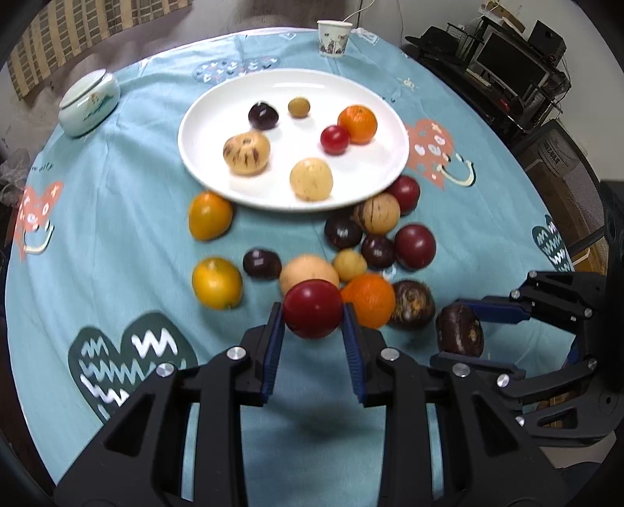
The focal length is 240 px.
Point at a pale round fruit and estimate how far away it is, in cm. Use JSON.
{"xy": [311, 175], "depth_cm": 18.6}
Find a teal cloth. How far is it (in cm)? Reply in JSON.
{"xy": [120, 257], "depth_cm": 17.4}
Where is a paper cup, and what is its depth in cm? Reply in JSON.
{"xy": [334, 45], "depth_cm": 35.5}
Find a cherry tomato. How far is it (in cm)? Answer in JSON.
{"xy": [334, 138], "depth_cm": 22.6}
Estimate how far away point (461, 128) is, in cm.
31.7
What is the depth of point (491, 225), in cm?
24.8
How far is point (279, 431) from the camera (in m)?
0.138
